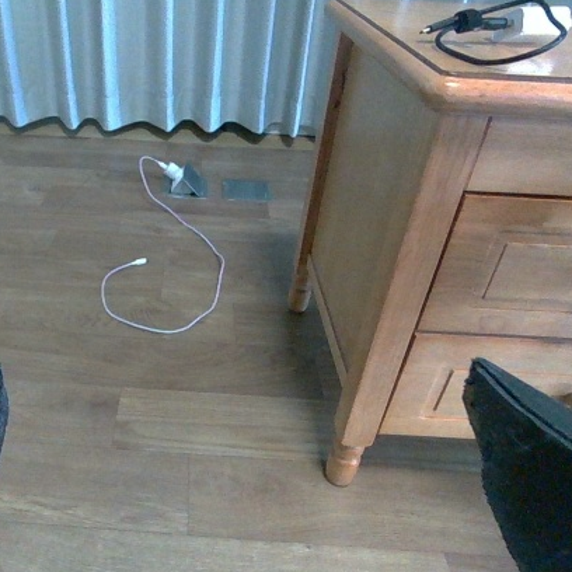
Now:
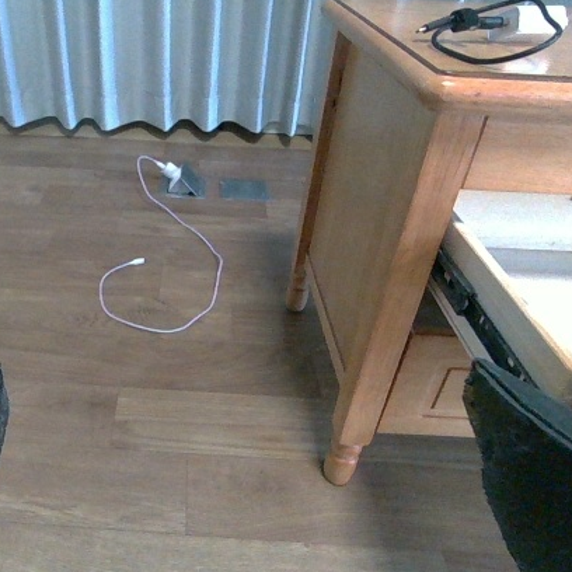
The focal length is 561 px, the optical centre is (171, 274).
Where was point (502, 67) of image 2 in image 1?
[506, 69]
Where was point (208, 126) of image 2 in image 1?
[210, 127]
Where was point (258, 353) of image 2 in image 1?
[260, 354]
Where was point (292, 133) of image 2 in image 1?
[294, 134]
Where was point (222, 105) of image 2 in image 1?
[224, 106]
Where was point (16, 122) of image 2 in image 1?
[18, 122]
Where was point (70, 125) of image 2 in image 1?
[73, 125]
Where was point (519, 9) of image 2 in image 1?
[523, 10]
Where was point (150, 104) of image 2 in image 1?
[153, 104]
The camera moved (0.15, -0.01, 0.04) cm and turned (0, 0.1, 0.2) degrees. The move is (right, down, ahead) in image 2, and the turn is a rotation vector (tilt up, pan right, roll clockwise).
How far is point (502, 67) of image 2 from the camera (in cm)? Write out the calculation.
Match in image 1: (506, 69)
Lens distortion: small
Without the rotation = (506, 69) rotated by (0, -0.1, -0.2) degrees = (504, 68)
Shift in x = 504 - 502 = 2 px, too small to triangulate
Depth by eye ≈ 41.2 cm
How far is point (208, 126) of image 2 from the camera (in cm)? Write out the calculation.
Match in image 1: (210, 127)
Lens distortion: small
Without the rotation = (210, 127) rotated by (0, -0.1, -0.2) degrees = (209, 127)
Shift in x = 209 - 208 = 1 px, too small to triangulate
Depth by eye ≈ 172.3 cm
